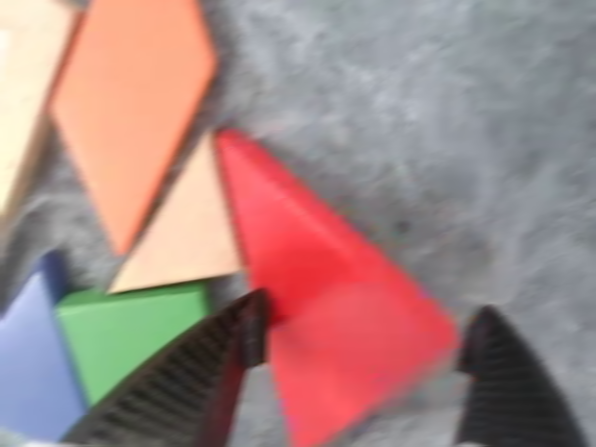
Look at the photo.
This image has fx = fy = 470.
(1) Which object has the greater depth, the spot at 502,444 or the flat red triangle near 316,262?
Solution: The flat red triangle near 316,262
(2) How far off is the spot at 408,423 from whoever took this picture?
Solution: About 14.1 cm
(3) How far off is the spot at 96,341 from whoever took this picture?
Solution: About 11.8 cm
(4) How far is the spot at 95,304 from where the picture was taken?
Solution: About 11.5 cm
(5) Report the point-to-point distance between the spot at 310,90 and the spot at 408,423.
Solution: About 10.0 cm
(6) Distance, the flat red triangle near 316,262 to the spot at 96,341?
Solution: About 6.0 cm
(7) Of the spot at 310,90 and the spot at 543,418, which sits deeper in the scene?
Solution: The spot at 310,90
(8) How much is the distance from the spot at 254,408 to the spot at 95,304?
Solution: About 5.5 cm
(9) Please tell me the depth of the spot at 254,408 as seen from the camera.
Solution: About 13.7 cm
